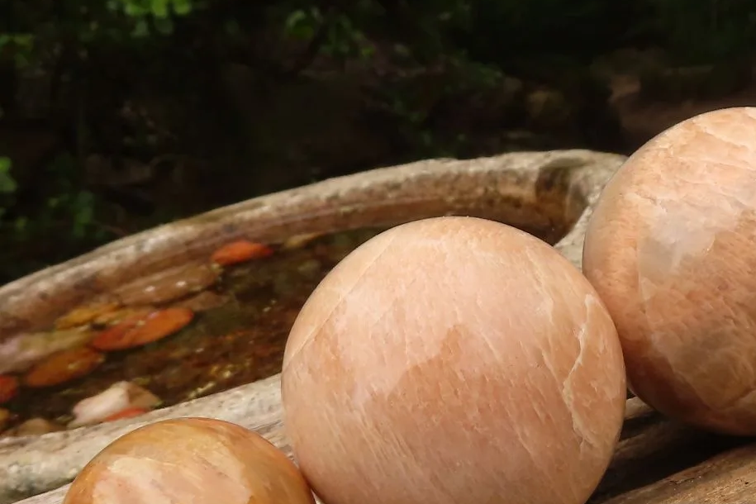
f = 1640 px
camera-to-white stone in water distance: 53 cm
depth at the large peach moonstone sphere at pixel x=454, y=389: 38 cm
